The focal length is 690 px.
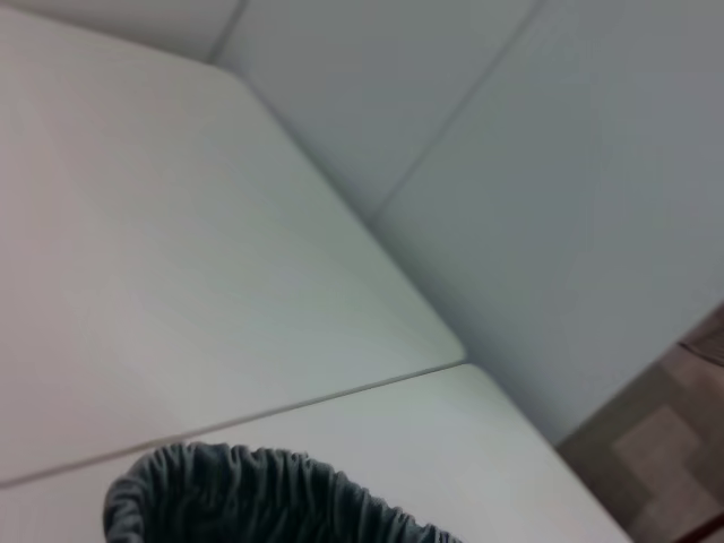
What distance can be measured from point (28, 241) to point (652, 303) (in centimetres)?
62.0

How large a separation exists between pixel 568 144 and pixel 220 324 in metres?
0.456

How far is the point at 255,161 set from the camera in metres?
0.872

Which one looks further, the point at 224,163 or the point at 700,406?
the point at 700,406

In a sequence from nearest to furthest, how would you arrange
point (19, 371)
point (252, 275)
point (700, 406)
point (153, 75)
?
point (19, 371)
point (252, 275)
point (153, 75)
point (700, 406)

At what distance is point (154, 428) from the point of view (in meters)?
0.471

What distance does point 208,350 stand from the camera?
0.561m

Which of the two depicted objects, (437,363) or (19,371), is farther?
(437,363)

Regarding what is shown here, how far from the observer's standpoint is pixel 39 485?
1.291ft

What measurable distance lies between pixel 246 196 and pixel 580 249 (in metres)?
0.390

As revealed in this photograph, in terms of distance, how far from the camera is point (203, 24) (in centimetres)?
102.6

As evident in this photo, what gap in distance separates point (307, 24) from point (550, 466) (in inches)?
26.67

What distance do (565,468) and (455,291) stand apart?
0.836ft

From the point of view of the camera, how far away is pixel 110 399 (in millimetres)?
467

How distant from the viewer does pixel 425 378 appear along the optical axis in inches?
28.59

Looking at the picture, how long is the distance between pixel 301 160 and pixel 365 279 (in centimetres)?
24.2

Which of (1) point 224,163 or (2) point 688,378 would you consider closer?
(1) point 224,163

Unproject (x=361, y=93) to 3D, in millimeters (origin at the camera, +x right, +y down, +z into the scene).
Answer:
(10, -251, 955)

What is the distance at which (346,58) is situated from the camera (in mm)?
963

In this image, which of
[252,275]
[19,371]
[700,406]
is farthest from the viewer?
[700,406]

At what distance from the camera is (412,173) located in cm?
92.0

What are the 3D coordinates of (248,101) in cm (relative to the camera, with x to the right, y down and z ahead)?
(-15.4, -25.2, 100.3)

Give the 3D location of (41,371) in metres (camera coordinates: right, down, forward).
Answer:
(-0.203, 0.063, 0.450)
